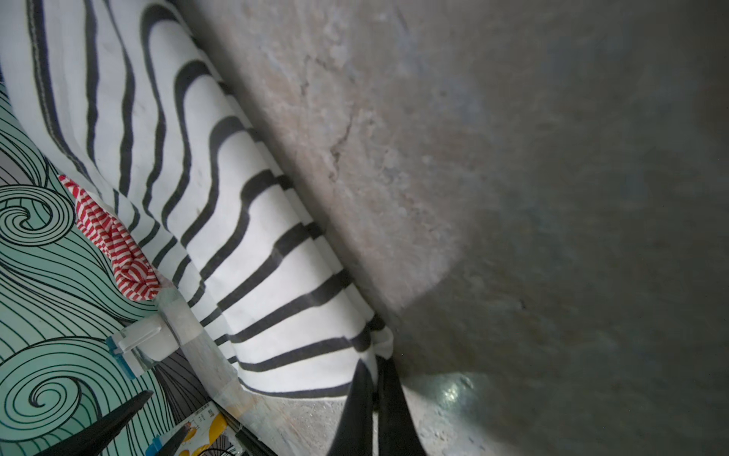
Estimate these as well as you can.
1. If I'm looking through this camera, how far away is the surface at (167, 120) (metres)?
Approx. 0.088 m
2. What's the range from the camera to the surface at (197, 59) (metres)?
Approx. 0.078 m
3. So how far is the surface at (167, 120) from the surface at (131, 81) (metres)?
Approx. 0.020 m
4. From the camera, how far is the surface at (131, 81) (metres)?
Approx. 0.090 m
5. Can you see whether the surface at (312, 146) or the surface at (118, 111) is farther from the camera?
The surface at (118, 111)
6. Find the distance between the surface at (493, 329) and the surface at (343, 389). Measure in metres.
Approx. 0.069 m
